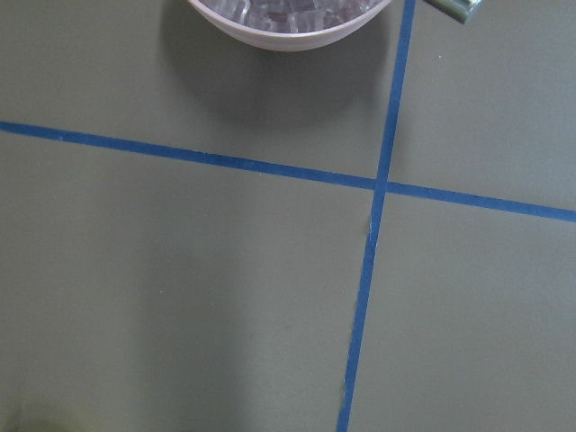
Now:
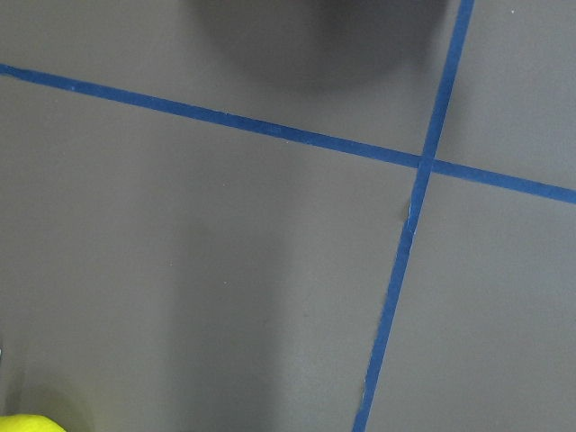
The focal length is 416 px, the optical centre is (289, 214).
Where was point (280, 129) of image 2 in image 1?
[253, 163]
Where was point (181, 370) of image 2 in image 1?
[176, 389]
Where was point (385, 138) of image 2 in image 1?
[344, 166]
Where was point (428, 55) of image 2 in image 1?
[375, 94]
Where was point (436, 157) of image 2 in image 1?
[388, 180]
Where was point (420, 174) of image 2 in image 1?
[377, 194]
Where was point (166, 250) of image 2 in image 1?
[156, 279]
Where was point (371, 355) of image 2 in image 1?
[347, 357]
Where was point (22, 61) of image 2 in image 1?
[11, 116]
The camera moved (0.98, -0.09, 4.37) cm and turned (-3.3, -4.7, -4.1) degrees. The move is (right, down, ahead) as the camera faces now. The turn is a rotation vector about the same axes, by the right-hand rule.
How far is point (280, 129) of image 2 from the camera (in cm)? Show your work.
In image 1: (253, 163)
Lens distortion: small
Without the rotation = (253, 163) rotated by (3.3, 4.7, 4.1) degrees = (292, 137)
Shift in x = 292 - 280 = 12 px
Pixels from centre = 292 - 289 = 3 px
Depth = (focal length · move right - pixels from centre · move ahead) / shift = (416 · 0.98 - 3 · 4.37) / 12 = (407.68 - 13.11) / 12 = 394.57 / 12 = 32.9 cm
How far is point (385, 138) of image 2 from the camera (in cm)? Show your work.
In image 1: (344, 166)
Lens distortion: small
Without the rotation = (344, 166) rotated by (3.3, 4.7, 4.1) degrees = (384, 146)
Shift in y = 146 - 138 = 8 px, too small to triangulate
Depth by eye ≈ 32.3 cm
